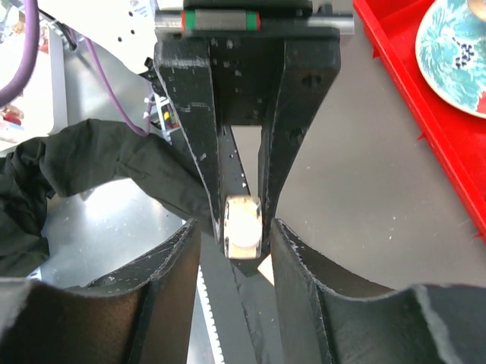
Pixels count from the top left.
Sideways adjustment for the cap at (x=243, y=225) in cm?
Answer: right by 0.4
